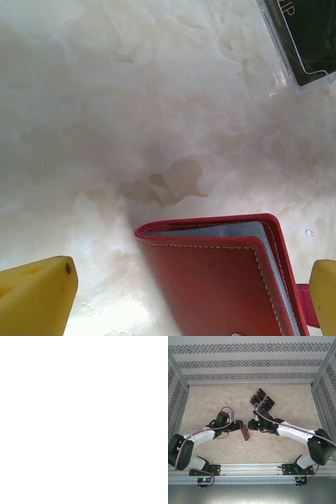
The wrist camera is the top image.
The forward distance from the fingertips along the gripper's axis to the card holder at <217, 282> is 16 millimeters.
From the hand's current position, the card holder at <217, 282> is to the right.
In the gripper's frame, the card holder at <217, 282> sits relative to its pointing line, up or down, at 23 millimeters down.
